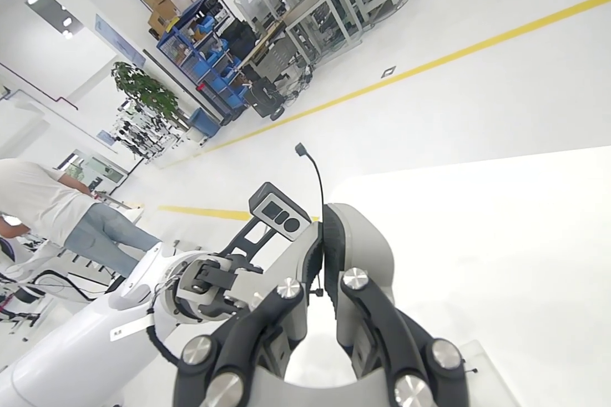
<question>is the leafy green plant at column 136, row 82 over 3.8 feet wide
1. No
2. Yes</question>
<answer>1</answer>
<question>Estimate the camera's range to the leafy green plant at column 136, row 82.
1. 5.2 feet
2. 14.9 feet
3. 3.1 feet
4. 8.8 feet</question>
<answer>2</answer>
